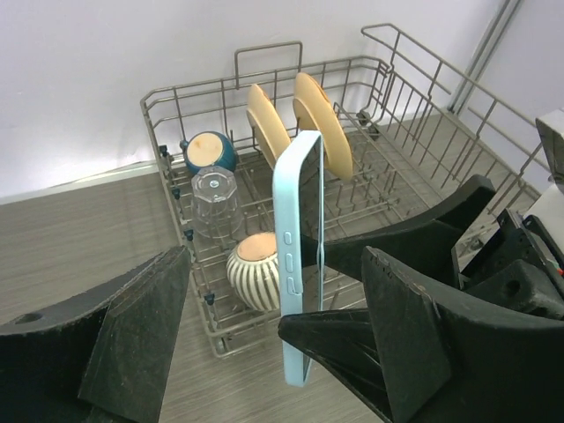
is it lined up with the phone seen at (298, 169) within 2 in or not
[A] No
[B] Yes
[B]
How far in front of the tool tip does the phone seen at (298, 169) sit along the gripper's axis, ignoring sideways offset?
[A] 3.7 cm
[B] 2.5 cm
[A]
